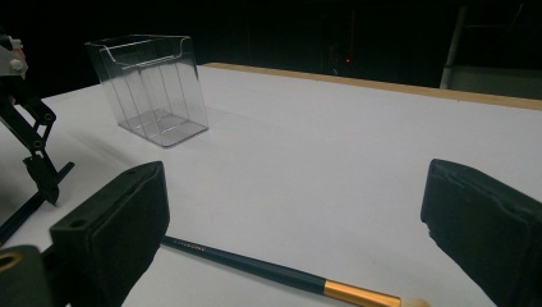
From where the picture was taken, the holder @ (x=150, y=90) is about 26 cm away.
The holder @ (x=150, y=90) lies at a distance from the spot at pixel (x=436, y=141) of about 28 cm.
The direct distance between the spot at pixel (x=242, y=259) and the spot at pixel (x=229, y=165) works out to 11 cm.
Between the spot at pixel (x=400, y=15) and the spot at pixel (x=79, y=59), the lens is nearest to the spot at pixel (x=79, y=59).
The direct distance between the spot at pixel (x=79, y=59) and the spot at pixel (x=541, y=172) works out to 110 cm.
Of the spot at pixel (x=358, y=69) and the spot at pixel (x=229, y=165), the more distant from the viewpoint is the spot at pixel (x=358, y=69).
